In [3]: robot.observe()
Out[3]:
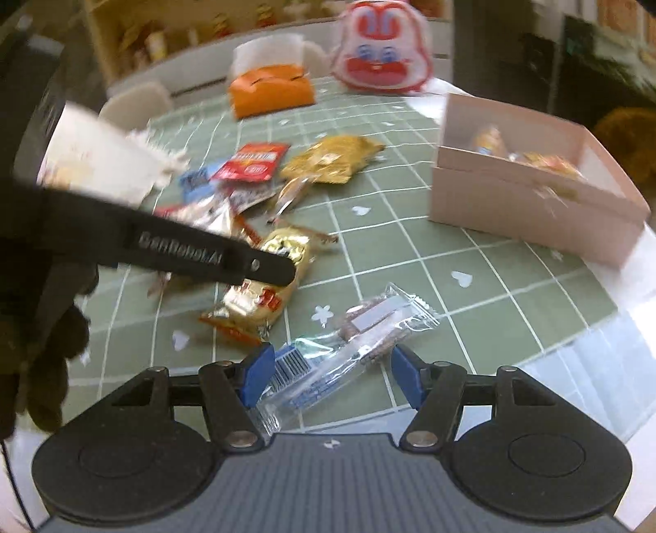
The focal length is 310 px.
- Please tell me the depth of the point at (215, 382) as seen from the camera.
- 3.1 inches
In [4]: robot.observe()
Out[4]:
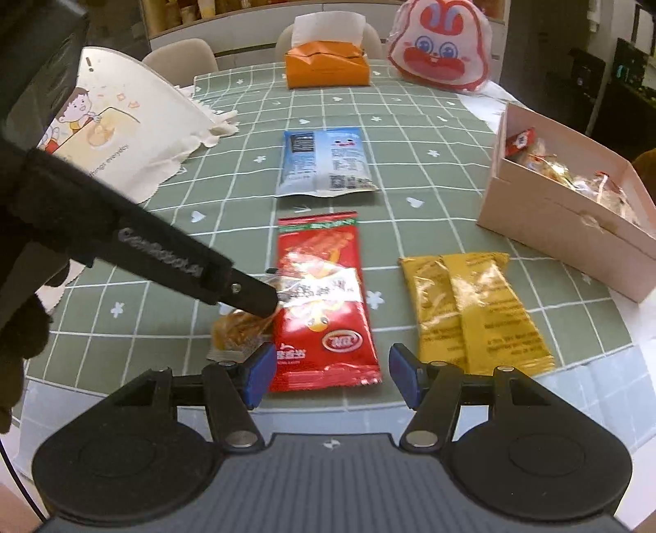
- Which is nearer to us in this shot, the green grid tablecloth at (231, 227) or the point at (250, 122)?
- The green grid tablecloth at (231, 227)
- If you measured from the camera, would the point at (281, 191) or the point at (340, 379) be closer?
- The point at (340, 379)
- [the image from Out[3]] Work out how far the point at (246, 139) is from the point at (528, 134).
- 15.7 inches
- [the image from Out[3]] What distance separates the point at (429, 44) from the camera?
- 17.3 inches
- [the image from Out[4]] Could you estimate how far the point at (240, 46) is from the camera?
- 40.1 inches
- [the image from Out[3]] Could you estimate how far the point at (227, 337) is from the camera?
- 7.3 inches
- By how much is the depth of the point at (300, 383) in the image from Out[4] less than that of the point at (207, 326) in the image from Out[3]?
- 1.5 inches
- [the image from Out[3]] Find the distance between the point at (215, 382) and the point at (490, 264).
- 7.8 inches
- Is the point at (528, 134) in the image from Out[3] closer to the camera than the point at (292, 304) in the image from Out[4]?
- No
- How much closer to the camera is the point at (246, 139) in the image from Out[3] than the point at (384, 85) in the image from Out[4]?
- 2.8 inches
